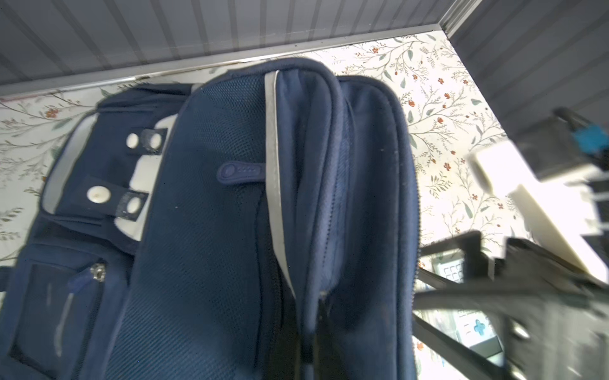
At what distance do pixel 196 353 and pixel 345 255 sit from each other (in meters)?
0.09

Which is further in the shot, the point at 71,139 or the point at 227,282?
the point at 71,139

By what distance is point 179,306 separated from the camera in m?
0.12

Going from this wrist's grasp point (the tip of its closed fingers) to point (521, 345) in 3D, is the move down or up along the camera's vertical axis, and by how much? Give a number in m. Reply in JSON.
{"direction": "down", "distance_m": 0.022}

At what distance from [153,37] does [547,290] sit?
20.96 inches

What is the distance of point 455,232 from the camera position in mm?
403

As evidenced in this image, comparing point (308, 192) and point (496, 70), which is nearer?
point (308, 192)

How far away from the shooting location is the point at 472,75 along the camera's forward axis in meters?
0.58

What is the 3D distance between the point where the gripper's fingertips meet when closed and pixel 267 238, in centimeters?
4.0

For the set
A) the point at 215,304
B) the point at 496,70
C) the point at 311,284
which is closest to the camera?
the point at 311,284

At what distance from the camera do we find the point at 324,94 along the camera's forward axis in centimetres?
9.5

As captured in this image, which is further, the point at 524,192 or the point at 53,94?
the point at 53,94

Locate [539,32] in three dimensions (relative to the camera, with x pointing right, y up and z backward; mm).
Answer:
(498, 310, -450)

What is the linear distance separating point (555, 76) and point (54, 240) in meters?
0.85

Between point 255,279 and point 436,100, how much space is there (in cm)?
54.6

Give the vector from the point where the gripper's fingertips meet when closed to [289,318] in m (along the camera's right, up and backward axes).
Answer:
(-0.005, 0.005, 0.016)

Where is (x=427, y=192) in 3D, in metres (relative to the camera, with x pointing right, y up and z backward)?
(0.241, -0.006, -0.415)

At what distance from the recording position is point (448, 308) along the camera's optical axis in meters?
0.12

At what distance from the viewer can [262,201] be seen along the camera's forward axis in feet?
0.41

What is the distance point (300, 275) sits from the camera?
78 mm

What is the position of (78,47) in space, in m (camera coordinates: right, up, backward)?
(-0.346, 0.203, -0.326)

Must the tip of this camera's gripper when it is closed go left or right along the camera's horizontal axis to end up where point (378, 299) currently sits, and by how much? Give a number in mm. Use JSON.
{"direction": "right", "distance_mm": 28}

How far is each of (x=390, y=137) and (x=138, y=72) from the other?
461mm

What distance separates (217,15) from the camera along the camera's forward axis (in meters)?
0.36

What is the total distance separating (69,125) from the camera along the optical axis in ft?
1.04

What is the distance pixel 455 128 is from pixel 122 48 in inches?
25.77

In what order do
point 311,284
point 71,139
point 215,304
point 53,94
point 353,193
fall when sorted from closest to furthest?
point 311,284, point 353,193, point 215,304, point 71,139, point 53,94
